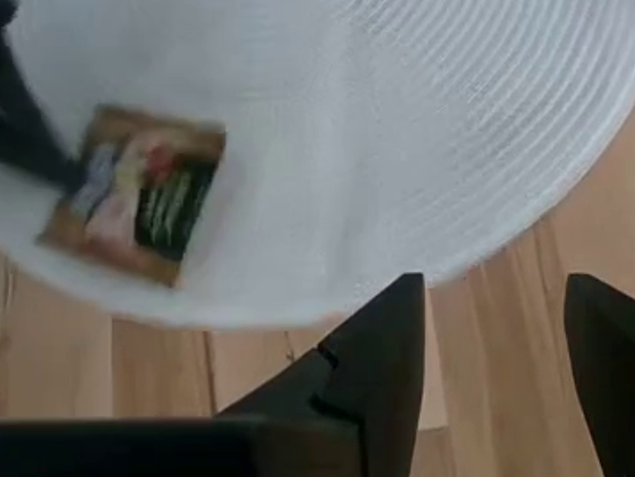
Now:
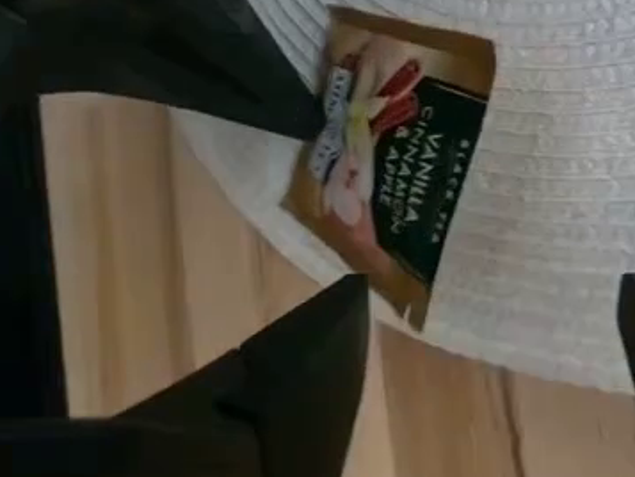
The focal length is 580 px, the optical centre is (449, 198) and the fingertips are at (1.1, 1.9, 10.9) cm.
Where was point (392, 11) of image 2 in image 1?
[146, 112]
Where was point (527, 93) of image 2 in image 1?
[238, 158]
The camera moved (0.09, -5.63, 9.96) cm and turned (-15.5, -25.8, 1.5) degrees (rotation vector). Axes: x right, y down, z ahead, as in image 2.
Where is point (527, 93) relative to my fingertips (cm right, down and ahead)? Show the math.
Same point in image 1: (238, 158)
Lens distortion: small
Corrected for the turn = (238, 158) rotated by (15.5, 25.8, -1.5) degrees = (503, 0)
Parallax in y = 0 - 93 = -93 px
Pixels from centre = 0 - 198 = -198 px
Depth = (focal length * move down - pixels from centre * move ahead) / parallax = (580 * (-5.63) - (-198) * 9.96) / (-93) = (-3265.4 - (-1972.08)) / (-93) = -1293.32 / (-93) = 13.9 cm
Right of the camera = (x - centre x) * depth / focal length = (527 - 449) * 13.9 / 580 = 1.9 cm
Down from the camera = (y - centre y) * depth / focal length = (93 - 198) * 13.9 / 580 = -2.5 cm
From the fingertips = (right, down, depth) - fingertips = (1.9, -2.5, 13.9) - (1.1, 1.9, 10.9) = (0.8, -4.4, 3.0) cm
Between the fingers? no
